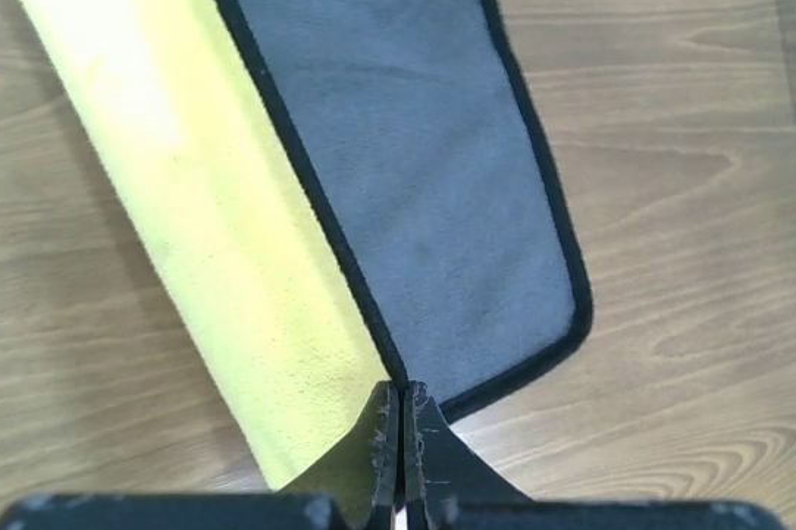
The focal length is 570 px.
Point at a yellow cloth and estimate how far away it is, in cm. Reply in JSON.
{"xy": [141, 49], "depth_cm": 17.9}
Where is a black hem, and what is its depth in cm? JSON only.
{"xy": [529, 369], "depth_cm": 27.4}
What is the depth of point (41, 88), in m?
0.206
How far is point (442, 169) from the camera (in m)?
0.263
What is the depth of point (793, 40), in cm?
36.2
